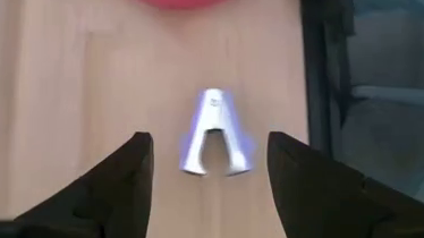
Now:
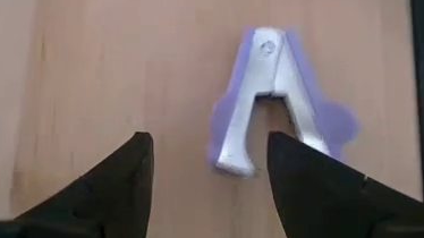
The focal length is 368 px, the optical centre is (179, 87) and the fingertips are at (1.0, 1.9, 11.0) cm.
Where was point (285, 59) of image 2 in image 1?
[223, 108]
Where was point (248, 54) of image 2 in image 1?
[202, 105]
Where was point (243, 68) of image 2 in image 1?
[199, 114]
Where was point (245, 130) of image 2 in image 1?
[199, 150]
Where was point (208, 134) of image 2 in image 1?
[179, 153]
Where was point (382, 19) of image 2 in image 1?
[287, 77]
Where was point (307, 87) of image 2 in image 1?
[237, 125]
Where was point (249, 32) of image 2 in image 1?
[203, 91]
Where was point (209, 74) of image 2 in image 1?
[180, 118]
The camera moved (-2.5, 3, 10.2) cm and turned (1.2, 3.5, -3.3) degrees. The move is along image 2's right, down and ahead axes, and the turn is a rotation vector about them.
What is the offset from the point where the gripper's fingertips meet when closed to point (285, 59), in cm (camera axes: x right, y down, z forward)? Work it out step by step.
Same point in image 1: (223, 108)
Lens distortion: small
Corrected for the turn = (223, 108) rotated by (-1.2, -3.5, 3.3) degrees = (199, 117)
Parallax in x = 199 − 285 = -86 px
Pixels from centre = 199 − 179 = 20 px
Depth = (focal length × move right − pixels from centre × move ahead) / parallax = (368 × (-2.5) − 20 × 10.2) / (-86) = (-920 − 204) / (-86) = -1124 / (-86) = 13.1 cm
Right of the camera = (x − centre x) × depth / focal length = (285 − 179) × 13.1 / 368 = 3.8 cm
Down from the camera = (y − centre y) × depth / focal length = (59 − 87) × 13.1 / 368 = -1.0 cm
Offset = (right, down, depth) − fingertips = (3.8, -1.0, 13.1) − (1.0, 1.9, 11.0) = (2.8, -2.9, 2.1) cm
Between the fingers? no
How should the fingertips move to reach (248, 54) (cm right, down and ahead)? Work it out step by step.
Same point in image 1: (202, 105)
Lens distortion: small
Corrected for the turn = (202, 105) rotated by (-1.2, -3.5, 3.3) degrees = (178, 113)
Parallax in x = 178 − 248 = -70 px
Pixels from centre = 178 − 179 = -1 px
Depth = (focal length × move right − pixels from centre × move ahead) / parallax = (368 × (-2.5) − (-1) × 10.2) / (-70) = (-920 − (-10.2)) / (-70) = -909.8 / (-70) = 13.0 cm
Right of the camera = (x − centre x) × depth / focal length = (248 − 179) × 13.0 / 368 = 2.4 cm
Down from the camera = (y − centre y) × depth / focal length = (54 − 87) × 13.0 / 368 = -1.2 cm
Offset = (right, down, depth) − fingertips = (2.4, -1.2, 13.0) − (1.0, 1.9, 11.0) = (1.4, -3.1, 2.0) cm
Between the fingers? no
